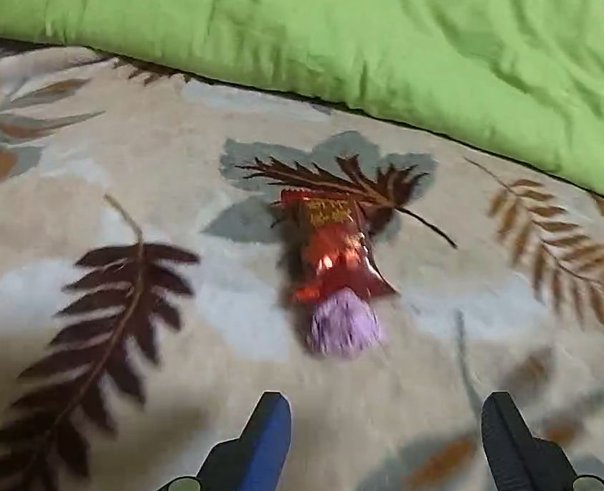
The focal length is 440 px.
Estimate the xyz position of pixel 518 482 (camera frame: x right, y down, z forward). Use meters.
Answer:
(0.042, 0.048, 0.071)

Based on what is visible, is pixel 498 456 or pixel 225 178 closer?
pixel 498 456

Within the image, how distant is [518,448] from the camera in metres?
0.079

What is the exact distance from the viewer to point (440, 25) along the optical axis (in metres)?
0.358

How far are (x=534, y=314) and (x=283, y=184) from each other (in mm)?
174

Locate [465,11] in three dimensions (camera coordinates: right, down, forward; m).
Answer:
(0.141, -0.224, 0.353)

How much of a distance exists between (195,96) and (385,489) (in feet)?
0.933

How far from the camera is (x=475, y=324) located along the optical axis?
22.5cm

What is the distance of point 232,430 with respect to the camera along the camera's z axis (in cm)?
16.6

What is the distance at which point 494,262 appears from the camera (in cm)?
26.2

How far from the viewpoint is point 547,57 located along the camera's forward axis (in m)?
0.380

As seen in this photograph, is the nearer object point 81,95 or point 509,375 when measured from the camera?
point 509,375

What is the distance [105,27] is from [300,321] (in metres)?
0.278

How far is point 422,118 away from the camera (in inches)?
13.20

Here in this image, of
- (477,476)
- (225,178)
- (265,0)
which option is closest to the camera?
(477,476)

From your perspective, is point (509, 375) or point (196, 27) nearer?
point (509, 375)

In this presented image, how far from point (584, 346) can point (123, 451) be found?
259 millimetres

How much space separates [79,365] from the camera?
166mm

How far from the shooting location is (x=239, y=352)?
190 millimetres

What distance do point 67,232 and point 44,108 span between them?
0.127 m

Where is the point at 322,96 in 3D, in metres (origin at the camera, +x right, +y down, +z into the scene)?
(0.013, -0.117, 0.335)

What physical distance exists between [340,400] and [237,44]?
263mm

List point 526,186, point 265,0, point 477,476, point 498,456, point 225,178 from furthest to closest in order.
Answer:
point 526,186 > point 265,0 > point 225,178 > point 477,476 > point 498,456
